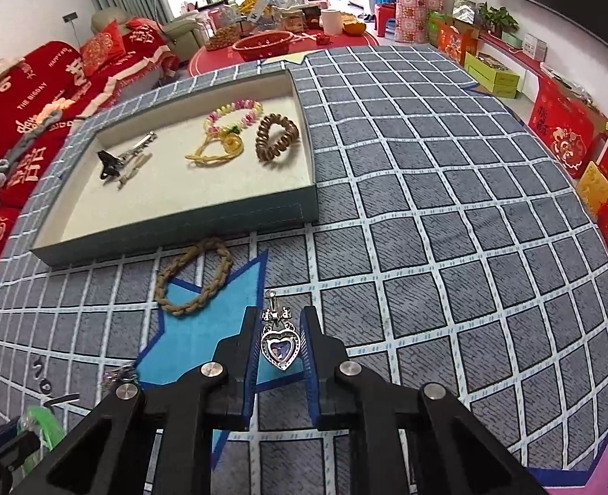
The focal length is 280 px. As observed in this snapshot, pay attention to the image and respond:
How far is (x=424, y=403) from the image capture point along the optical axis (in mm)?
65

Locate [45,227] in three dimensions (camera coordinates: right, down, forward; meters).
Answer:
(-0.278, -0.022, 0.207)

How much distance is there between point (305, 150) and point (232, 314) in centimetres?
14.9

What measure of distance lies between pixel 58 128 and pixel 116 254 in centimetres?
116.0

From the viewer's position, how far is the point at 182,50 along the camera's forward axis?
5.869 ft

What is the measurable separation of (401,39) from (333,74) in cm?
230.5

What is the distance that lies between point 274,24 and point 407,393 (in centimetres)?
126.3

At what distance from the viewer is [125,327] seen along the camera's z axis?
16.7cm

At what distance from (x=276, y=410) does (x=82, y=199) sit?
0.321m

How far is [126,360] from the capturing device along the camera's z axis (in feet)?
0.502

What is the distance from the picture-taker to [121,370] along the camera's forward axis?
0.139 m

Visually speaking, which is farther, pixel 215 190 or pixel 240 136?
pixel 240 136

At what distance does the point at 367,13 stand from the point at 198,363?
3.743 meters

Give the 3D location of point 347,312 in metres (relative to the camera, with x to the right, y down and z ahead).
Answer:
(0.025, 0.038, 0.160)

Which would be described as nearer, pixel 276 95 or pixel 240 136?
pixel 240 136

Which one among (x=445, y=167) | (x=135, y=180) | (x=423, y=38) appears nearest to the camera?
(x=445, y=167)

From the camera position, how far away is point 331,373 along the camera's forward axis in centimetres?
8.1

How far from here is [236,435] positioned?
0.125 m

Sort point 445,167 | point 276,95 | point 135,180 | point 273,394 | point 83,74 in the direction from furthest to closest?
point 83,74 > point 276,95 > point 135,180 > point 445,167 > point 273,394

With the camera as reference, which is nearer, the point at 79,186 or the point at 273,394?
the point at 273,394

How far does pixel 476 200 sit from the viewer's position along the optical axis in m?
0.191

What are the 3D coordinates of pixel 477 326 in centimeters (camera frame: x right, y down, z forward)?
(10.7, 4.7, 14.2)

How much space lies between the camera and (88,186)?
0.272 metres
